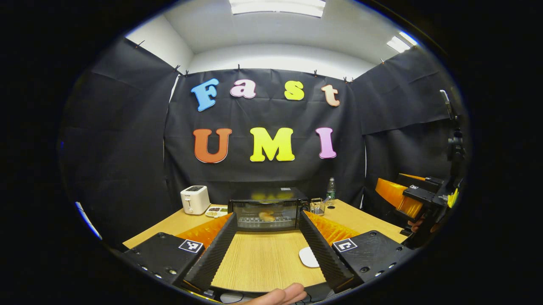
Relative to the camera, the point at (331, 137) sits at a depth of 1.010 m.
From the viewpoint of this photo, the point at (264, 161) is 0.944 m away.
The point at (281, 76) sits 1.043 m from the camera.
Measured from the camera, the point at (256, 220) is 0.477 m away.
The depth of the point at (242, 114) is 0.966 m.
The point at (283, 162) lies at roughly 0.958 m from the camera.
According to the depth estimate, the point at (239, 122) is 0.957 m from the camera.
